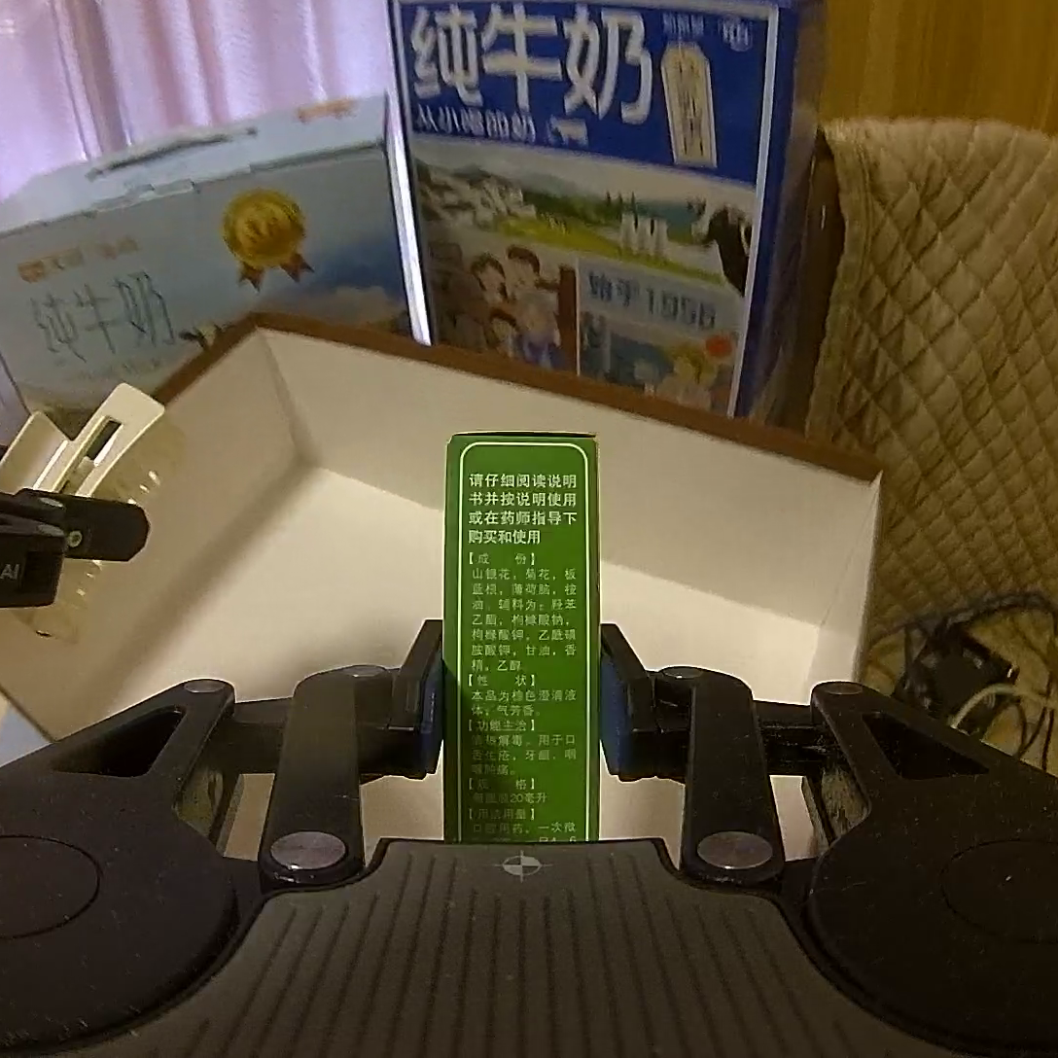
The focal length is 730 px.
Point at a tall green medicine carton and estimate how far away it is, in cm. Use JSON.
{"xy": [522, 621], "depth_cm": 12.4}
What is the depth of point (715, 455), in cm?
30.9
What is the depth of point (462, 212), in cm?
41.3
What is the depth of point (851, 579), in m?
0.28
